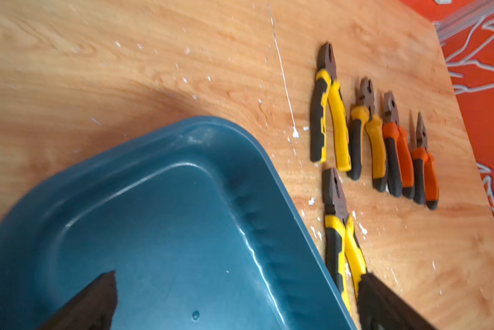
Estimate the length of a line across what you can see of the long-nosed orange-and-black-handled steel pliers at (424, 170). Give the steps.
Actual size ≈ 14.7 cm
Edges: (422, 118), (427, 206)
Size in pixels = √((427 - 422)² + (206 - 118)²) = 88 px
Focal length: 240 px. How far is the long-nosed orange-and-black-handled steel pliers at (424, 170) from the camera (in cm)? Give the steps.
Depth = focal length · actual size / size in pixels = 240 · 14.7 / 88 = 40.1 cm
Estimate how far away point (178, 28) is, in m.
0.248
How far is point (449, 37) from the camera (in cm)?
68.5
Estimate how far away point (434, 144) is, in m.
0.469
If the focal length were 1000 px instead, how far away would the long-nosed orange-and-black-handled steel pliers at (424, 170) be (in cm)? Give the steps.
Depth = focal length · actual size / size in pixels = 1000 · 14.7 / 88 = 167.0 cm
